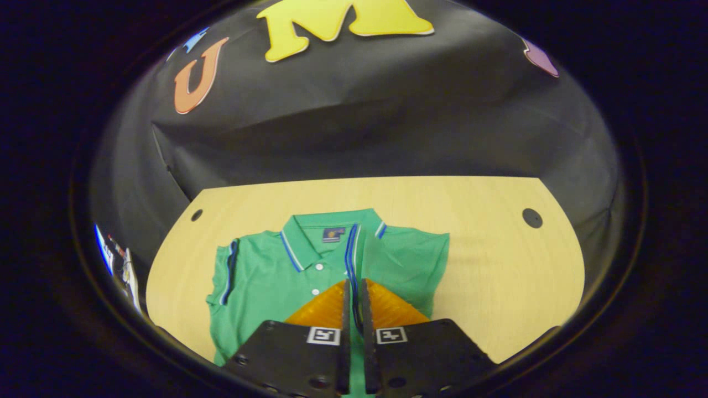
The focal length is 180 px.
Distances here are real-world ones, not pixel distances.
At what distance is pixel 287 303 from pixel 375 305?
0.489 feet

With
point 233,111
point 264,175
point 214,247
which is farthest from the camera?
point 264,175

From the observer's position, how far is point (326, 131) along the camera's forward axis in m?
0.35

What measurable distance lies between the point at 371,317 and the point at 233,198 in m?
0.49

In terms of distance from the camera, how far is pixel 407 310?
0.288ft

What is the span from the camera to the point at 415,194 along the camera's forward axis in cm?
32.8

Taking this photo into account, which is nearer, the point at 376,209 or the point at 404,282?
the point at 404,282

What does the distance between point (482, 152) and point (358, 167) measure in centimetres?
29.5

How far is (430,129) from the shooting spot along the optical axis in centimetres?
30.0

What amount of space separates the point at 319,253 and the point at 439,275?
168 mm

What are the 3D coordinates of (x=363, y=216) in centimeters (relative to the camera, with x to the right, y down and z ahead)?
(1.4, 2.4, 29.1)

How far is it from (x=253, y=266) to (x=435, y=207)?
0.33 metres

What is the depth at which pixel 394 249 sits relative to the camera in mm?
236

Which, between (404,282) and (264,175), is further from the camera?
(264,175)

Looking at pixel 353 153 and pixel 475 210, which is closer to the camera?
pixel 475 210

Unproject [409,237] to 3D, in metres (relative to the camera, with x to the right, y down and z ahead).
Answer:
(0.081, 0.056, 0.248)

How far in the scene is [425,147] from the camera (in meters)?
0.33

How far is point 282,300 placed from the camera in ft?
0.61

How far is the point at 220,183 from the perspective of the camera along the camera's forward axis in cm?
54.0

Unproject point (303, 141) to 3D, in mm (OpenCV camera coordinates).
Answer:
(-117, -162, 372)

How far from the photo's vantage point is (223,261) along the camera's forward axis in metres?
0.23

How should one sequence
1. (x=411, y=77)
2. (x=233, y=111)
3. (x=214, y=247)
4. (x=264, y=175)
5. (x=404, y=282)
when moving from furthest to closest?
(x=264, y=175) > (x=233, y=111) > (x=214, y=247) > (x=411, y=77) > (x=404, y=282)

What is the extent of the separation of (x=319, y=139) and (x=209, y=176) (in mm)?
517
